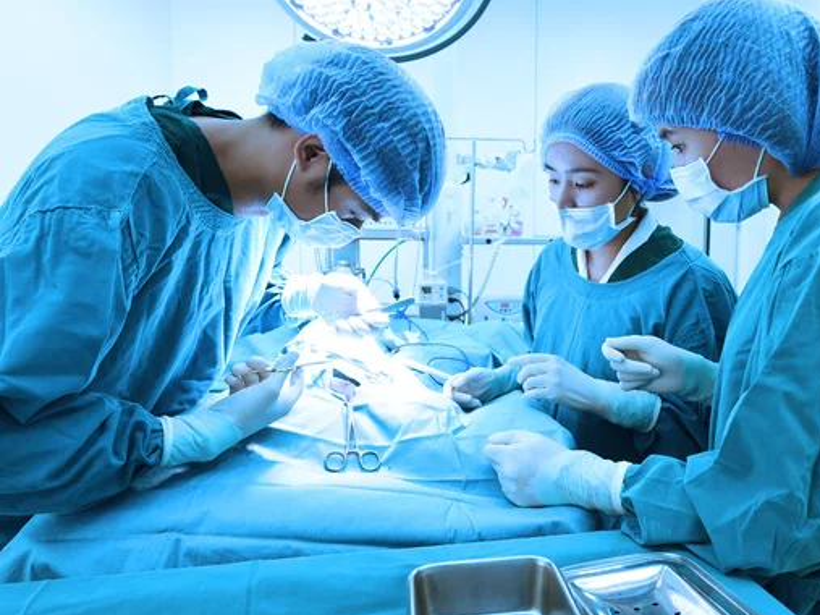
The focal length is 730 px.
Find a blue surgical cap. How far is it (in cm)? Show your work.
Pixel: (363, 122)
Edge pixels: (283, 50), (439, 193)
Apparent size = sqrt((439 - 283)^2 + (193 - 50)^2) = 212 px
Real size ≈ 30.7 cm
Depth = focal length * real size / apparent size = 730 * 30.7 / 212 = 105.7 cm
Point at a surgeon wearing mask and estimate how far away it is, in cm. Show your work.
Pixel: (608, 288)
Edge pixels: (608, 84), (608, 457)
Apparent size = 457 - 84 = 373 px
Real size ≈ 70.5 cm
Depth = focal length * real size / apparent size = 730 * 70.5 / 373 = 138.0 cm
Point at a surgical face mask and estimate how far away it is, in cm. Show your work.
Pixel: (717, 196)
Edge pixels: (672, 178), (767, 203)
Apparent size = sqrt((767 - 672)^2 + (203 - 178)^2) = 98 px
Real size ≈ 14.3 cm
Depth = focal length * real size / apparent size = 730 * 14.3 / 98 = 106.5 cm
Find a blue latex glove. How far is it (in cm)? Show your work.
Pixel: (584, 392)
Edge pixels: (510, 363), (655, 418)
Apparent size = sqrt((655 - 510)^2 + (418 - 363)^2) = 155 px
Real size ≈ 26.4 cm
Depth = focal length * real size / apparent size = 730 * 26.4 / 155 = 124.3 cm
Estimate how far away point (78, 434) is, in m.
0.853
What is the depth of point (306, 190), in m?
1.092
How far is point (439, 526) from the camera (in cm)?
91.0
